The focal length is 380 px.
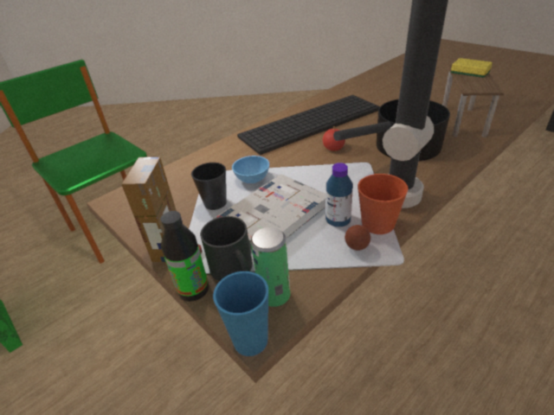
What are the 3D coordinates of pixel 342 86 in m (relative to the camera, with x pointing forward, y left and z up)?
(1.363, -0.233, 0.430)

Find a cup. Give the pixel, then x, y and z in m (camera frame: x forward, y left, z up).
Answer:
(213, 188), at (0.800, 0.133, 0.041)

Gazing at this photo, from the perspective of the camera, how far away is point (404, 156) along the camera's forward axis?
729 millimetres

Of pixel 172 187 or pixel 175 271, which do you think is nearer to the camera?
pixel 175 271

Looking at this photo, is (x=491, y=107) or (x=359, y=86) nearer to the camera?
(x=491, y=107)

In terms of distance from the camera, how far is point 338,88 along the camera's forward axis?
1.35m

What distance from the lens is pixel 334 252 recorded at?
0.72 metres

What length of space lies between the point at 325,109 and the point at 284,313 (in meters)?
0.75

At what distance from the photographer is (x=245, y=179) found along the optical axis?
88.5 cm

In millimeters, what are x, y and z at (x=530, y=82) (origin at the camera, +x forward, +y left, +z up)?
(1272, -842, 416)

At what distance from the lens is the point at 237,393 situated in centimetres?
137.6

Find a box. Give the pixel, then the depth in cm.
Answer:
[149, 201], 64.1 cm

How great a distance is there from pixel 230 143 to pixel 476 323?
1.21 metres

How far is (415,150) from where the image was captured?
27.89 inches

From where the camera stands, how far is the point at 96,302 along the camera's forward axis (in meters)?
1.76

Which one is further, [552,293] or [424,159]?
[552,293]

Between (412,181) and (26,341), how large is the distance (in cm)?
169.4

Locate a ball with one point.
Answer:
(357, 237)

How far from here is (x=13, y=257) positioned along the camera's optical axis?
204.6 cm

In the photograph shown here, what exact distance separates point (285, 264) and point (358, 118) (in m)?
0.71
